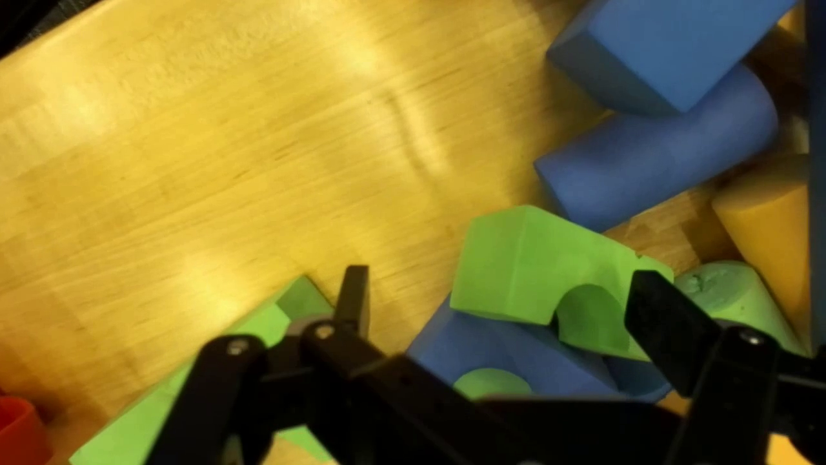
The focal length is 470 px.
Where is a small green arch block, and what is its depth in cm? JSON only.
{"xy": [543, 268], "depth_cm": 15.7}
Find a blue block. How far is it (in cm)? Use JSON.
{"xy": [643, 157], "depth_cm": 16.6}
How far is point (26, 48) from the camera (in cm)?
22.8
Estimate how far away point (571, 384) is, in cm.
19.2
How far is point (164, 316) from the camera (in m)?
0.257
